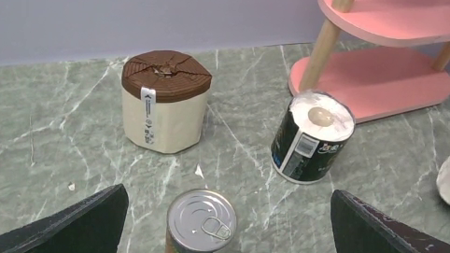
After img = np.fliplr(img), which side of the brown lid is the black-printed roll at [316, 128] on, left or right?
left
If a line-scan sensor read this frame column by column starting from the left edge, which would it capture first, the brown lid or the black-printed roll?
the brown lid
